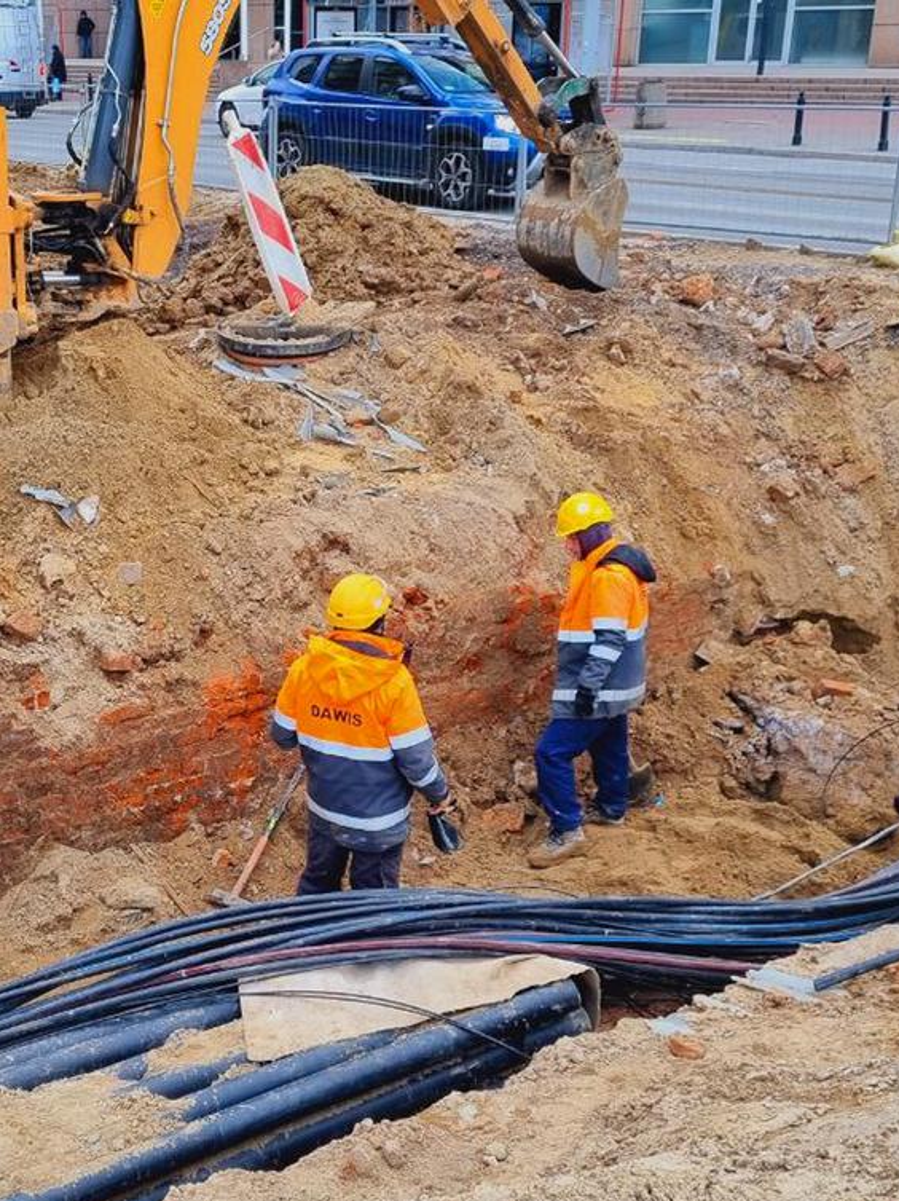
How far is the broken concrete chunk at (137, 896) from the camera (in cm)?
662.1
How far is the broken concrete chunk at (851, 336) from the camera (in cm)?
982.0
